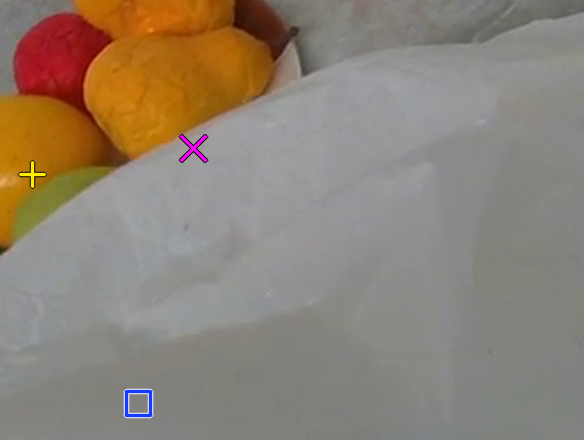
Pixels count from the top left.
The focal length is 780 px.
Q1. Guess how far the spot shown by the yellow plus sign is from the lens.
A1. 0.378 m

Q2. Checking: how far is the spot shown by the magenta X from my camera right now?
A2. 0.252 m

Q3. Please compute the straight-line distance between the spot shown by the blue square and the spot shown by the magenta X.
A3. 0.080 m

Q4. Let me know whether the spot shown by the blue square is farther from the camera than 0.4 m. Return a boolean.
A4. false

